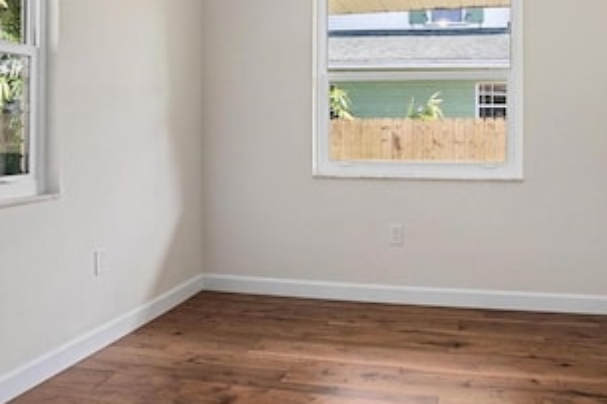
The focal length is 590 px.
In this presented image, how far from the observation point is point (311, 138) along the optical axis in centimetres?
387

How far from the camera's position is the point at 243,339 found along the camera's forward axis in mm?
3276

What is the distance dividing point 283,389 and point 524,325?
148 centimetres

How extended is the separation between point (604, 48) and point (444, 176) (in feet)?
4.02

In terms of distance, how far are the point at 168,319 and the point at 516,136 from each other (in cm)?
235

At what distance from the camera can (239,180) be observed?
13.3 ft

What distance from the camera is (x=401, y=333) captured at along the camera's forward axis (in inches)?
129

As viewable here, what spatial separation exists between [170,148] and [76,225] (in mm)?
904

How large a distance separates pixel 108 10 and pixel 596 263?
3.09m

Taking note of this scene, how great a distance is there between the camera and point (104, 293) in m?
3.24

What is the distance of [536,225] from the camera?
3.49 meters

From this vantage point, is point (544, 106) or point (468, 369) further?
point (544, 106)

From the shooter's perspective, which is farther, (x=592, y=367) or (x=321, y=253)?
(x=321, y=253)

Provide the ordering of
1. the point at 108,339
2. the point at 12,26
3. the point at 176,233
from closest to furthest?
the point at 12,26, the point at 108,339, the point at 176,233

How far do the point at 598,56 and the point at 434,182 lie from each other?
1.24m

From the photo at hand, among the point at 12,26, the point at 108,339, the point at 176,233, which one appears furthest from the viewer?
the point at 176,233

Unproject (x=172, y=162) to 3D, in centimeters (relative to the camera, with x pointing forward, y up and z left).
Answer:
(377, 26, 79)

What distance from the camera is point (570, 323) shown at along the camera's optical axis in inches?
130

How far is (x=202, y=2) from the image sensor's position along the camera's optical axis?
13.0 ft

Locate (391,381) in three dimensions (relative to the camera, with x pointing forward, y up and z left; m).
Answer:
(2.68, -0.78, -0.40)

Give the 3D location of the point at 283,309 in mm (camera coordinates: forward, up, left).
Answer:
(3763, -644, 99)

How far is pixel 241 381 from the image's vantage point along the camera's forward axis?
2.76 meters
